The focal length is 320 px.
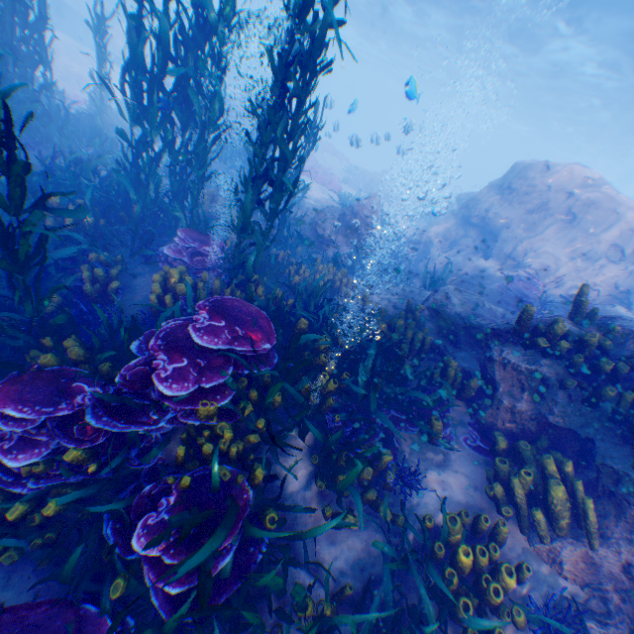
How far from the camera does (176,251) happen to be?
637cm

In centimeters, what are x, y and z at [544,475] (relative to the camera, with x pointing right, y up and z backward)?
(277, -194, -387)

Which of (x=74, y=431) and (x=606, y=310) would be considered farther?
(x=606, y=310)

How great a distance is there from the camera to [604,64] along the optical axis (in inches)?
804

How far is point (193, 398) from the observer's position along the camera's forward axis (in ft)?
11.3

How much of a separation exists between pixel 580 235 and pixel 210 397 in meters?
13.2

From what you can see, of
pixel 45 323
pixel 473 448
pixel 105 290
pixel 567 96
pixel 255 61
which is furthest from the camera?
pixel 255 61

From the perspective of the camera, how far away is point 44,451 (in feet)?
10.1

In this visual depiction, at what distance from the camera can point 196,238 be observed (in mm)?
6336

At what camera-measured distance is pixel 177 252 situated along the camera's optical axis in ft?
20.9

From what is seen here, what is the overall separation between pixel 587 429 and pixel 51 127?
1295cm

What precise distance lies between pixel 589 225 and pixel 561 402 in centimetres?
985

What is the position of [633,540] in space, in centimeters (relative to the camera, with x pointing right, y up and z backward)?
(341, -241, -342)

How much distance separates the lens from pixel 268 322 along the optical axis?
4305mm

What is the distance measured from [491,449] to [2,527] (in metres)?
5.59

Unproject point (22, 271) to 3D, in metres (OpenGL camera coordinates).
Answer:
(-3.15, 0.48, -3.38)

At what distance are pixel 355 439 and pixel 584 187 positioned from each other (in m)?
13.1

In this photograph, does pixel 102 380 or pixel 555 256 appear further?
pixel 555 256

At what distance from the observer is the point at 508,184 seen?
1259cm

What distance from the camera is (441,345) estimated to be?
636cm

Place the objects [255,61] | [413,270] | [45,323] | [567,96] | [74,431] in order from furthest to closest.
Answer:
1. [255,61]
2. [567,96]
3. [413,270]
4. [45,323]
5. [74,431]

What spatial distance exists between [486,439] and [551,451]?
82 centimetres

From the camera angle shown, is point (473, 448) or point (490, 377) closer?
point (473, 448)
